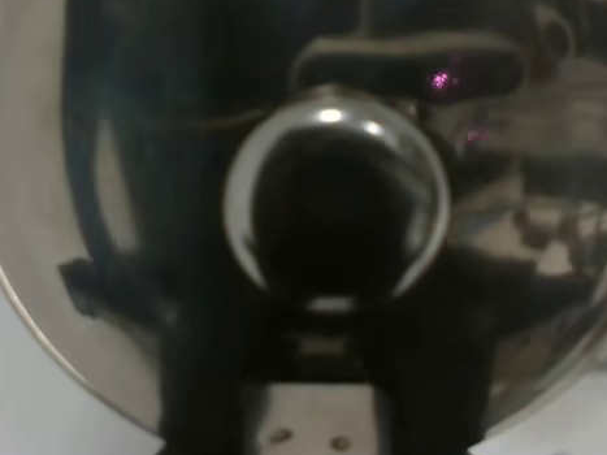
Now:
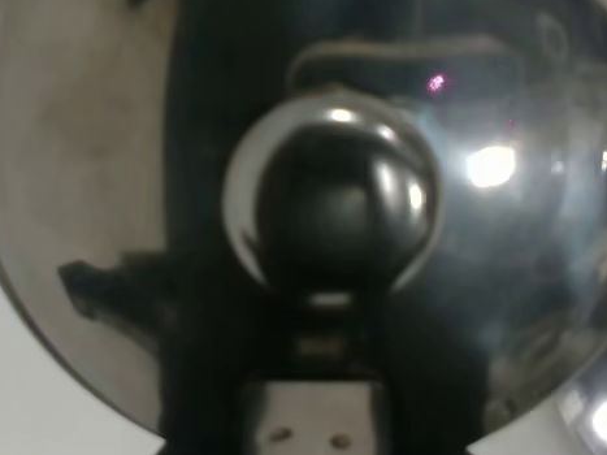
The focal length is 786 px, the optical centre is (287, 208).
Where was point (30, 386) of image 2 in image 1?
out of view
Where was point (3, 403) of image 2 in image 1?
out of view
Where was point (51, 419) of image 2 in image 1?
out of view
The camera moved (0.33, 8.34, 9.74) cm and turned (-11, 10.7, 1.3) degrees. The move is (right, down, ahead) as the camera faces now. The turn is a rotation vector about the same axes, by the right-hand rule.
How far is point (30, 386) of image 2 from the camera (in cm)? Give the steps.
In image 1: out of view, so can't triangulate
Depth by eye ~ 38.6 cm
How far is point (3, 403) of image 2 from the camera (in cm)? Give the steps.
In image 1: out of view, so can't triangulate
Depth by eye ~ 39.6 cm
